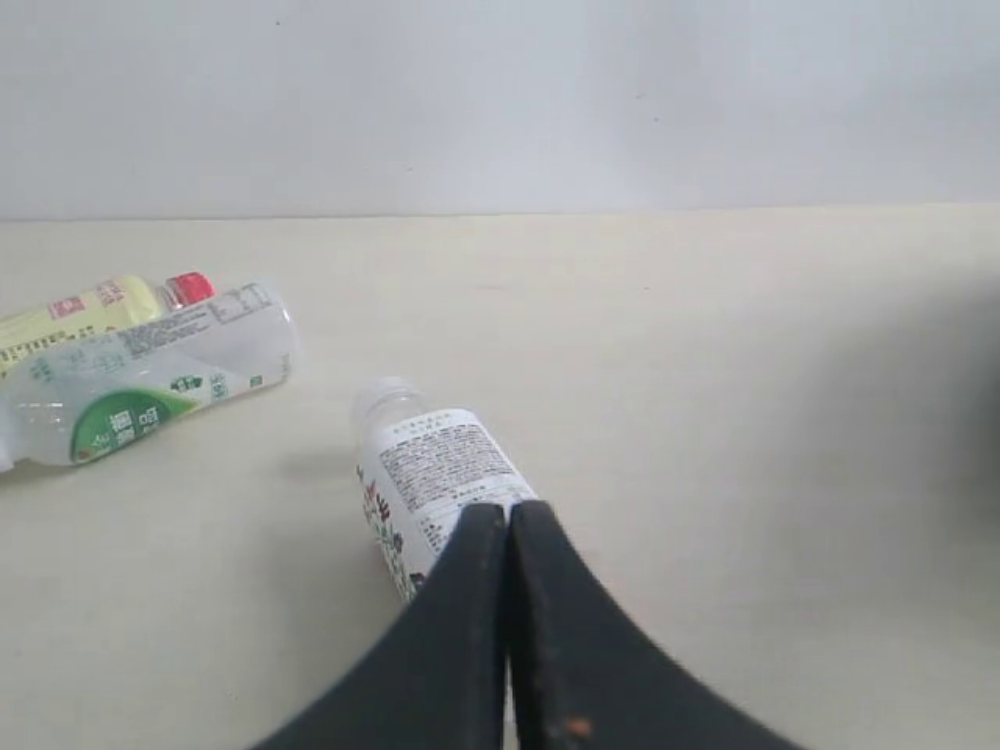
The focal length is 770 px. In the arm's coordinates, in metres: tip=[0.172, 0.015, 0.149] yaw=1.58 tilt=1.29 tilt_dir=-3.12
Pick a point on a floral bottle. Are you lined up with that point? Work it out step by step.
Floral bottle: pixel (414, 471)
Going straight down, the gripper lands: below the picture
Offset right in the picture ≈ -0.038 m
Offset up in the picture ≈ 0.145 m
Picture right, in the arm's axes = (cos(yaw), sin(yaw)) = (cos(1.58), sin(1.58)) = (-0.009, 1.000)
Picture up, in the arm's axes = (-sin(yaw), cos(yaw)) = (-1.000, -0.009)
Move = offset right × picture right + offset up × picture up = -0.038 × (-0.009, 1.000) + 0.145 × (-1.000, -0.009) = (-0.145, -0.039) m
Goal = tip + move = (0.172, 0.015) + (-0.145, -0.039) = (0.027, -0.024) m
Distance to move = √((-0.145)² + (-0.039)²) = 0.150 m
Lined up (within 0.02 m)? 0.150 ≥ 0.02, so no
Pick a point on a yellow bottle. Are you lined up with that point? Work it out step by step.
Yellow bottle: pixel (86, 310)
Going straight down, the gripper lands: below the picture
Offset right in the picture ≈ -0.243 m
Offset up in the picture ≈ 0.300 m
Picture right, in the arm's axes = (cos(yaw), sin(yaw)) = (cos(1.58), sin(1.58)) = (-0.009, 1.000)
Picture up, in the arm's axes = (-sin(yaw), cos(yaw)) = (-1.000, -0.009)
Move = offset right × picture right + offset up × picture up = -0.243 × (-0.009, 1.000) + 0.300 × (-1.000, -0.009) = (-0.298, -0.246) m
Goal = tip + move = (0.172, 0.015) + (-0.298, -0.246) = (-0.126, -0.231) m
Distance to move = √((-0.298)² + (-0.246)²) = 0.386 m
Lined up (within 0.02 m)? 0.386 ≥ 0.02, so no
